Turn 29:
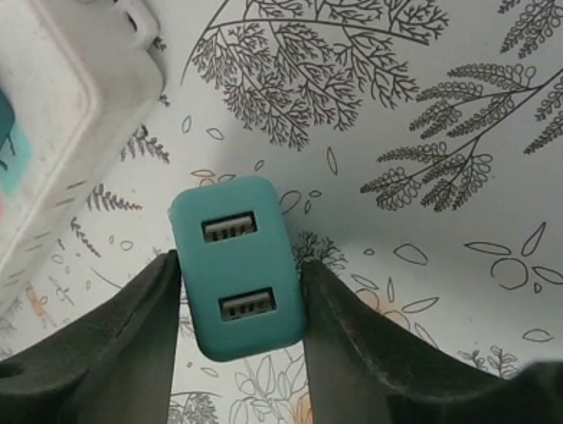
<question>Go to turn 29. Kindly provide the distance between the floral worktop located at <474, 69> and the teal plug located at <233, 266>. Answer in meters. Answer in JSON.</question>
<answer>{"answer_m": 0.068}</answer>
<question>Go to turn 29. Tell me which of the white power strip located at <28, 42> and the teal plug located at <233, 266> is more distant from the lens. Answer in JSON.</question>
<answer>{"answer": "white power strip"}</answer>
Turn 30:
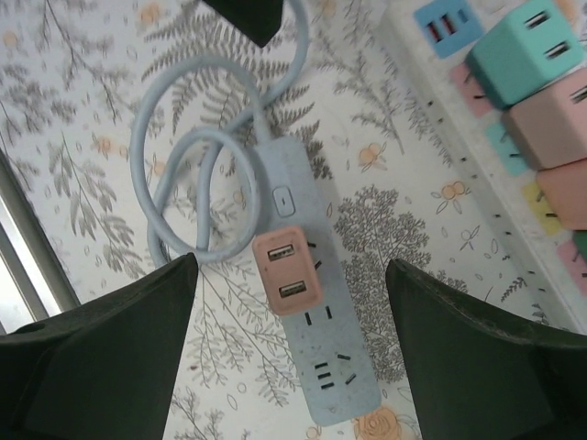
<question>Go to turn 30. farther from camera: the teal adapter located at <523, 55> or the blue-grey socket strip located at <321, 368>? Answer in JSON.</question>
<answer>{"answer": "blue-grey socket strip"}</answer>
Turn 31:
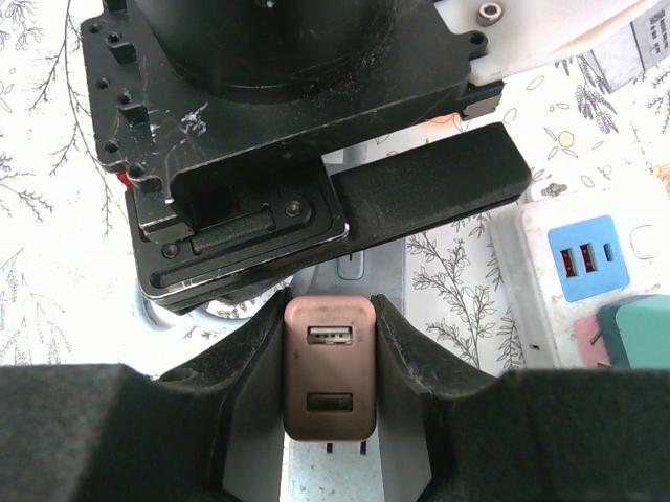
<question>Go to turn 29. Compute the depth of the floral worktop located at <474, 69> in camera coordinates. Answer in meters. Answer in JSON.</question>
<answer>{"answer_m": 0.123}</answer>
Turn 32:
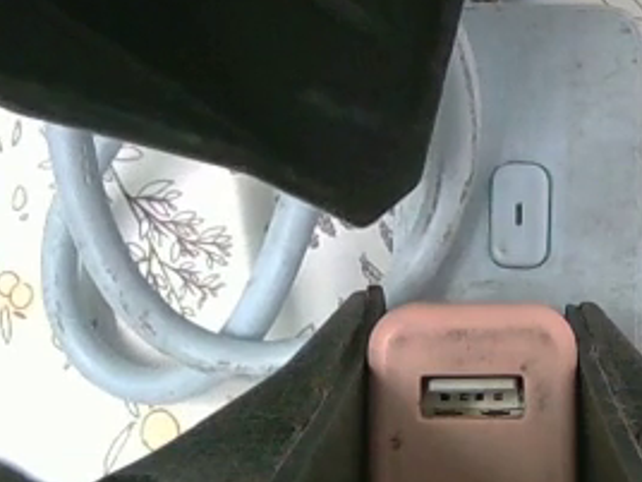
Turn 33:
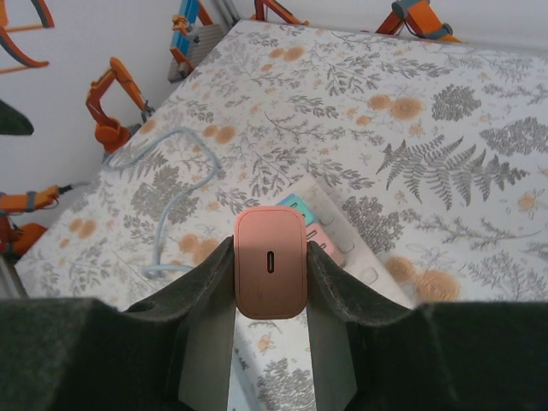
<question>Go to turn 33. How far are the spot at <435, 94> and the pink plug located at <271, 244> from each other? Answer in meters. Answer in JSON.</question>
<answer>{"answer_m": 0.428}</answer>
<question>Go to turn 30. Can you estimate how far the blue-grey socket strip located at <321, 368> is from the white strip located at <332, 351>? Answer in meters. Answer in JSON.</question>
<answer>{"answer_m": 0.012}</answer>
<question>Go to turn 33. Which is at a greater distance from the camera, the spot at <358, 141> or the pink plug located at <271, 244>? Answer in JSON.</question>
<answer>{"answer": "spot at <358, 141>"}</answer>
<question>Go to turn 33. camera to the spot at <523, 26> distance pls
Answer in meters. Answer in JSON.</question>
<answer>{"answer_m": 0.440}</answer>
